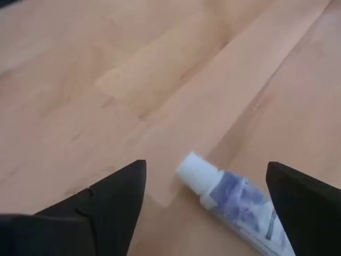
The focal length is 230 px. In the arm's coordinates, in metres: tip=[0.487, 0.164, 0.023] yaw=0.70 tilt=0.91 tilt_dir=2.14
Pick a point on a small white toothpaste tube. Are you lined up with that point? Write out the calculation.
Small white toothpaste tube: at (237, 203)
Spot straight below the gripper: (204, 179)
Offset right in the image ~ 0.017 m
Offset up in the image ~ -0.012 m
Image right, in the arm's axes = (cos(yaw), sin(yaw)) = (cos(0.70), sin(0.70)) = (0.765, 0.644)
Image up, in the arm's axes = (-sin(yaw), cos(yaw)) = (-0.644, 0.765)
Move = offset right * image right + offset up * image up = 0.017 * (0.765, 0.644) + (-0.012) * (-0.644, 0.765) = (0.021, 0.002) m
Target = tip + move = (0.487, 0.164) + (0.021, 0.002) = (0.508, 0.166) m
Length of the move = sqrt(0.021**2 + 0.002**2) = 0.021 m
Lined up (within 0.02 m)? 0.021 >= 0.02, so no
